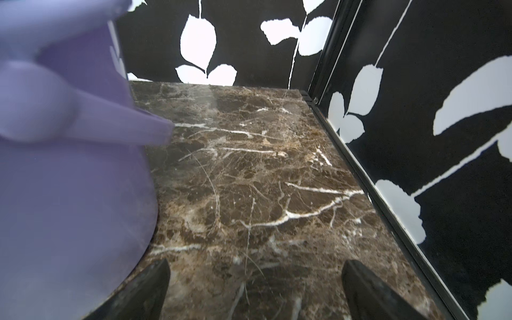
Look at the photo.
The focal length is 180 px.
<question>wrist camera vertical offset from the gripper axis to the lilac bucket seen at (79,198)</question>
<answer>3.7 cm up.</answer>
<question>how far ahead of the gripper tips is the lilac bucket along its axis</question>
<answer>Roughly 0.6 cm.</answer>
<question>right of the claw: the lilac bucket? (Y/N)</question>
<answer>N.</answer>
